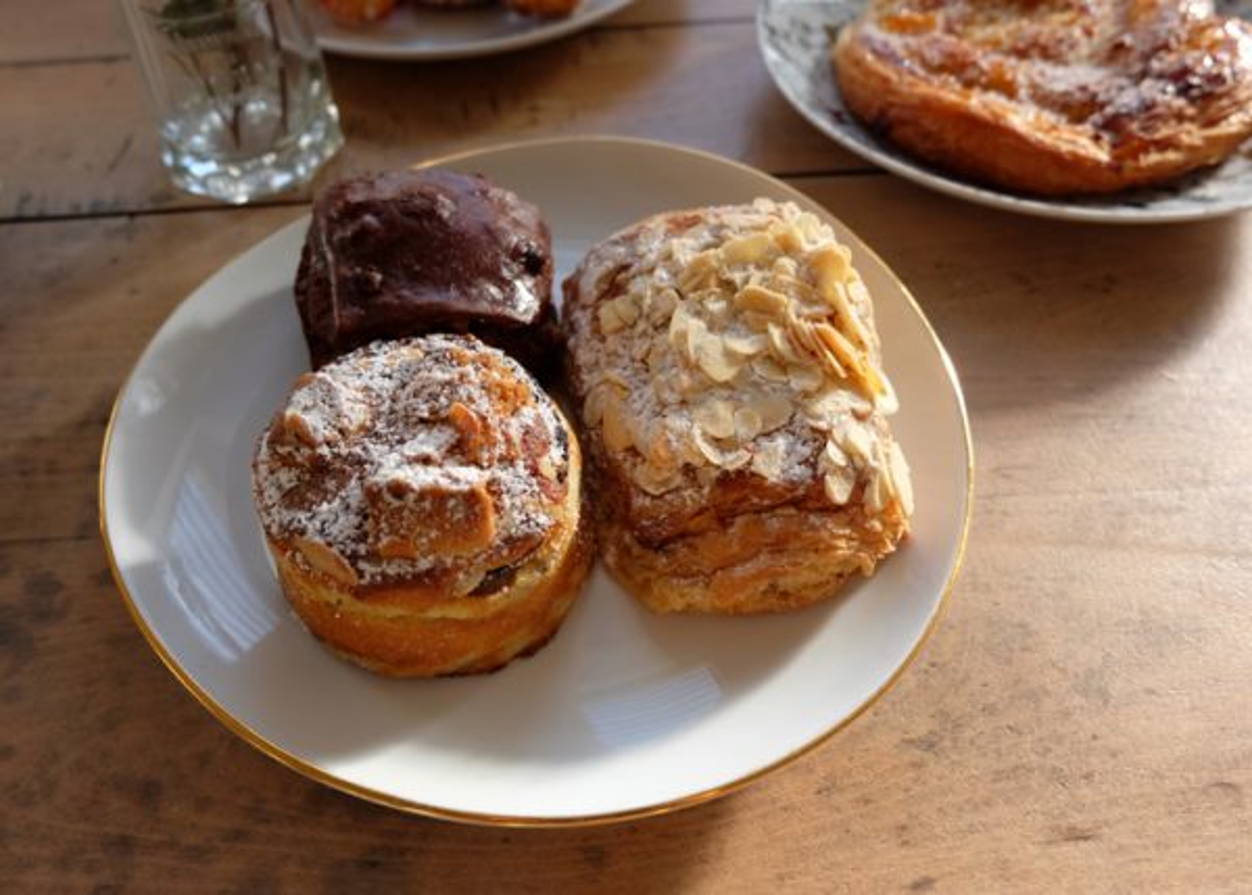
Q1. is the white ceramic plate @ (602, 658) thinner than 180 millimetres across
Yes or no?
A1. no

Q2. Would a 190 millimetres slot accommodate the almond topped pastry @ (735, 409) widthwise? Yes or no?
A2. yes

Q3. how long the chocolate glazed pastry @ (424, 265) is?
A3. 77 millimetres

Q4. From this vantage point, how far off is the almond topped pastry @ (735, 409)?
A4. 483 millimetres

